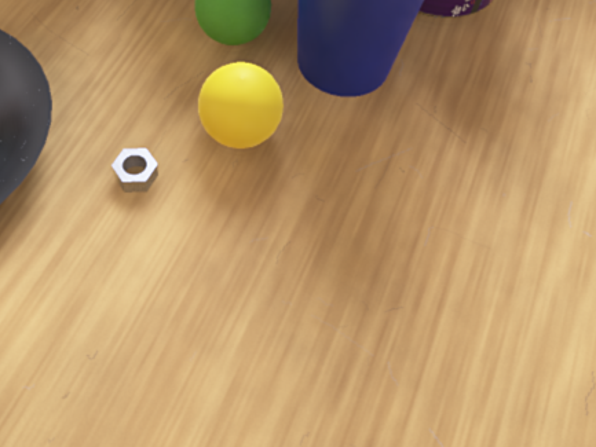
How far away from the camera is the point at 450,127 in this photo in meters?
0.397

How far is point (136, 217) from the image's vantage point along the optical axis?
34.8cm

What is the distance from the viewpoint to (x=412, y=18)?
1.176 feet

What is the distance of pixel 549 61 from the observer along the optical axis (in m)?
0.429

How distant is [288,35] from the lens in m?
0.419

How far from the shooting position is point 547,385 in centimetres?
32.9

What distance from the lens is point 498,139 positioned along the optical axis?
396mm
